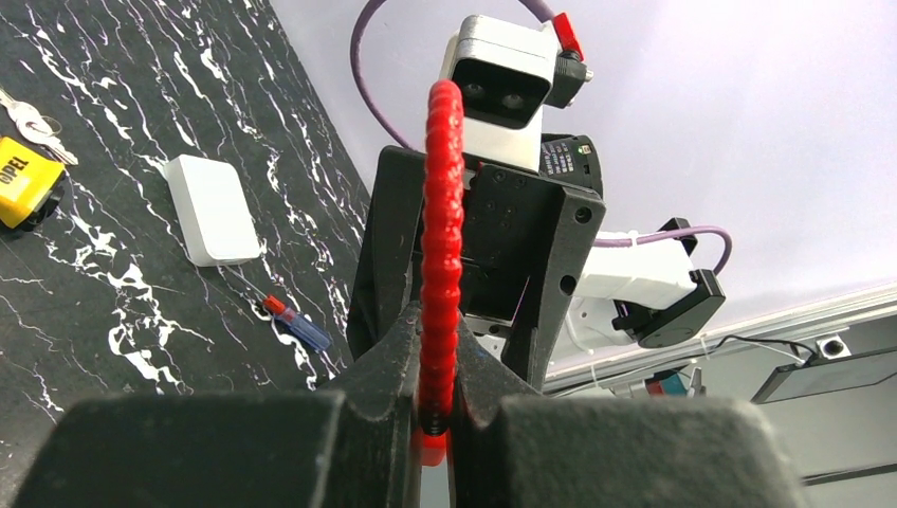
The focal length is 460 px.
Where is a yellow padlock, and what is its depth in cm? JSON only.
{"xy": [21, 180], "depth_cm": 28.4}
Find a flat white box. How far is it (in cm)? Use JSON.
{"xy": [212, 210], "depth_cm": 43.2}
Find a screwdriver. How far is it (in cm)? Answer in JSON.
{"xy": [296, 323], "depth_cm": 50.6}
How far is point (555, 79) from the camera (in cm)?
19.1
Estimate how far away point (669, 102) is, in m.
0.72
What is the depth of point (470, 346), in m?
0.10
